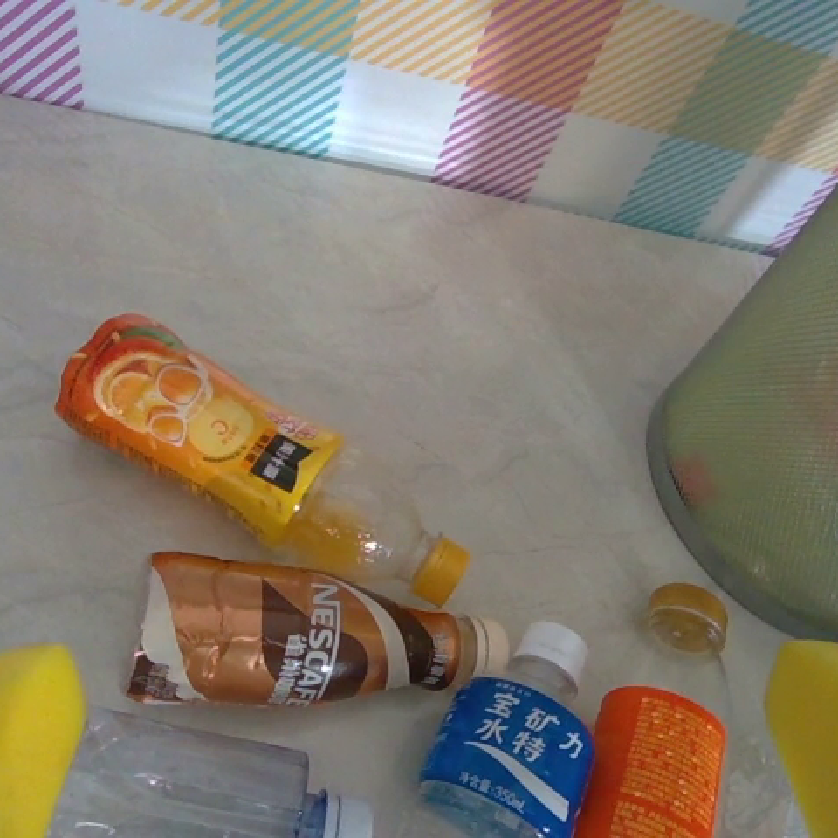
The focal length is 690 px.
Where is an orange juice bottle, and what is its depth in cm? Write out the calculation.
Pixel: (145, 397)
Edges: (77, 352), (456, 583)
Size in the image = √((456 − 77)² + (583 − 352)²) = 444 px
True size ≈ 20.0 cm
Distance from the camera = focal length × true size ÷ size in the image = 690 × 20.0 ÷ 444 = 31.1 cm
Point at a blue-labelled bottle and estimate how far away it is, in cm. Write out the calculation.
Pixel: (507, 767)
Edges: (443, 719), (591, 763)
Size in the image = √((591 − 443)² + (763 − 719)²) = 154 px
True size ≈ 6.0 cm
Distance from the camera = focal length × true size ÷ size in the image = 690 × 6.0 ÷ 154 = 26.9 cm
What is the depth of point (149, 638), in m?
0.245
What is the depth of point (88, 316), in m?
0.387
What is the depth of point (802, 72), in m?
0.522
